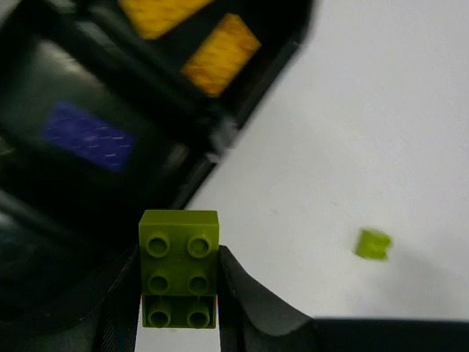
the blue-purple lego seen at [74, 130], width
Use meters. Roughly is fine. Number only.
0.03
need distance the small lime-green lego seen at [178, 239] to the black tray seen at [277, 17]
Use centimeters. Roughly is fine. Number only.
23
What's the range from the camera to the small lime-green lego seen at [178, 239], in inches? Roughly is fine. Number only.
5
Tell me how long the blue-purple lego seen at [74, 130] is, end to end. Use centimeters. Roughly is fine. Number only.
7
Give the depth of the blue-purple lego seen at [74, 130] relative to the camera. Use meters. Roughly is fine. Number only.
0.26
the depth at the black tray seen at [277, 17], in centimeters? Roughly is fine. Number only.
28
